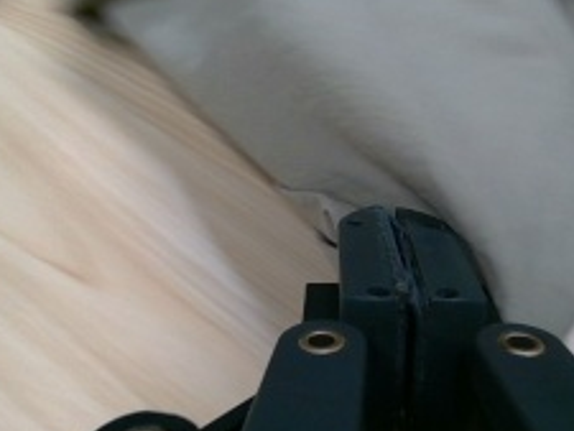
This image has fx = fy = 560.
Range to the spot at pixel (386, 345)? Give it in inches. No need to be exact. Looks like 3 inches.
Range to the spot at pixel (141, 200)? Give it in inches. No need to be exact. Looks like 7 inches.
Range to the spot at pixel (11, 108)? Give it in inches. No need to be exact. Looks like 7 inches.
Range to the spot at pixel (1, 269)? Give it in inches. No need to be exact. Looks like 6 inches.
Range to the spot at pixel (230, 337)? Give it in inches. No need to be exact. Looks like 6 inches.
